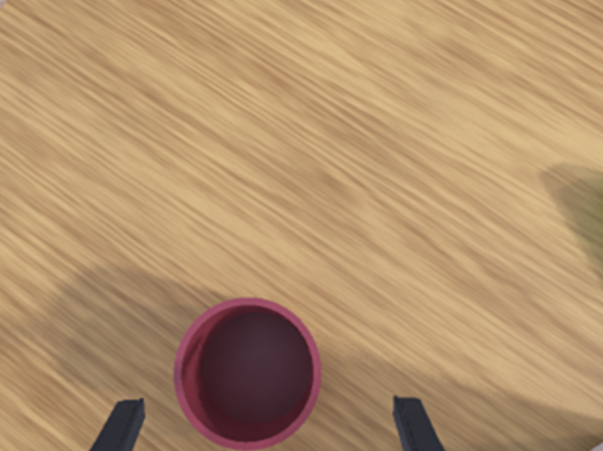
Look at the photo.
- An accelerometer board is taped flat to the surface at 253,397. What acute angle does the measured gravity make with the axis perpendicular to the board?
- 0°
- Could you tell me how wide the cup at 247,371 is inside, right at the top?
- 4.2 centimeters
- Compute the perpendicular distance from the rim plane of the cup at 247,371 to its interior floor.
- 4.2 centimeters
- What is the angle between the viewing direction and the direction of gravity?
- 10°
